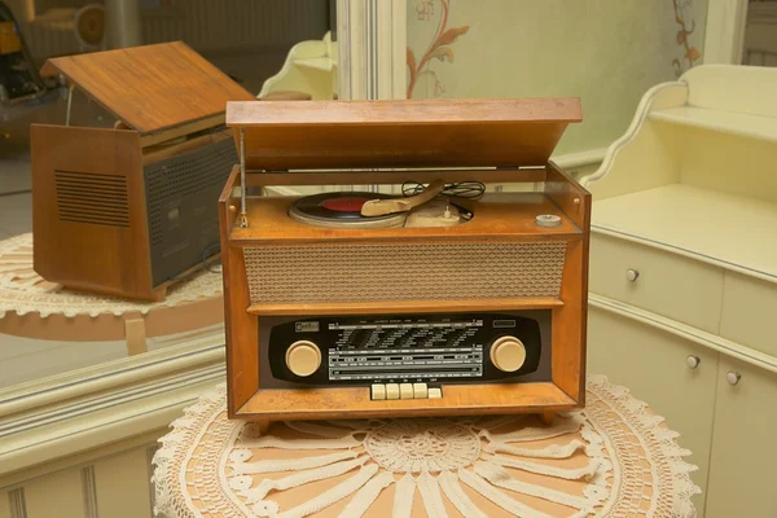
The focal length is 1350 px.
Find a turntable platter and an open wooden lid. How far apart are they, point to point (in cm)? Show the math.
Turntable platter: pixel (342, 211), depth ≈ 195.6 cm
Open wooden lid: pixel (400, 132), depth ≈ 192.1 cm
Gap across the image ≈ 13.9 cm
Depth gap = 195.6 − 192.1 = 3.5 cm
Distance = √(gap across the image² + depth gap²) = √(13.9² + 3.5²) = 14.3 cm
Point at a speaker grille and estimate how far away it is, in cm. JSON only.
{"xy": [404, 272], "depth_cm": 190.8}
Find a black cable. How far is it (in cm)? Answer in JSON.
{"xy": [448, 189], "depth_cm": 210.9}
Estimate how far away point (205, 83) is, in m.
2.62
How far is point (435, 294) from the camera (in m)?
1.92
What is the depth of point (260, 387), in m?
1.94
